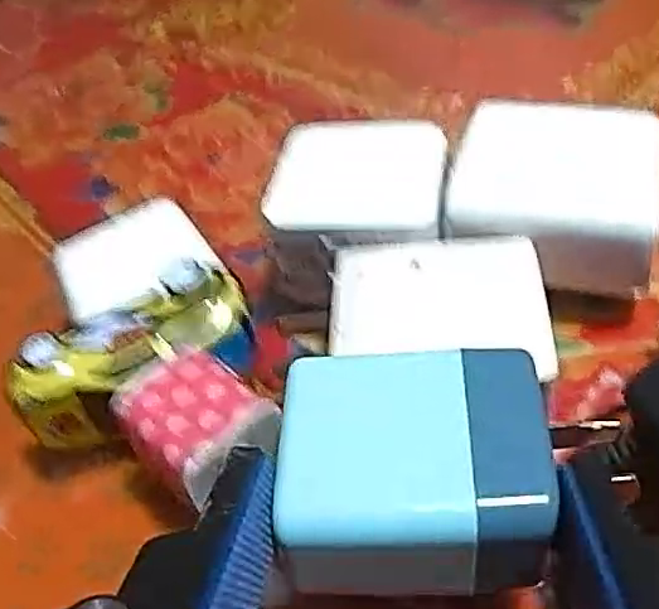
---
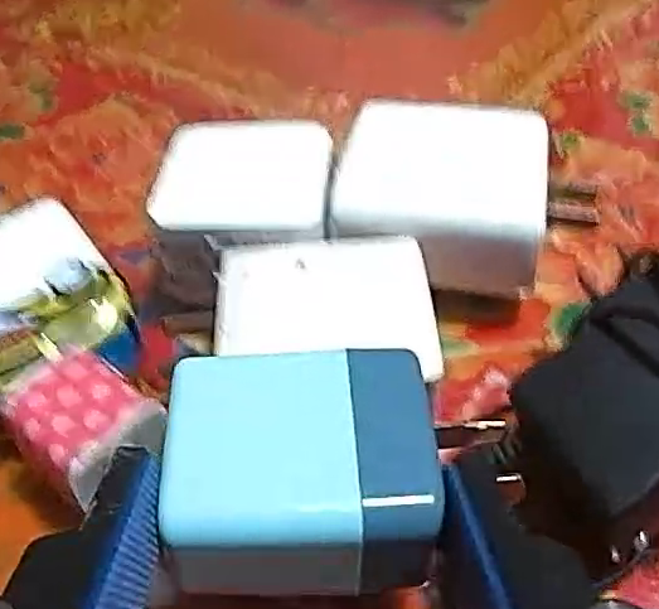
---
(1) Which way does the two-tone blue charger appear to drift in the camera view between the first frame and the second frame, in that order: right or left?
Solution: Left
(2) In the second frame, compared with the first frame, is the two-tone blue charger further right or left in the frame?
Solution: Left
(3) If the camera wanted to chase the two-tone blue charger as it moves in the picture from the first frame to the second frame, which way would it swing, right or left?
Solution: Left
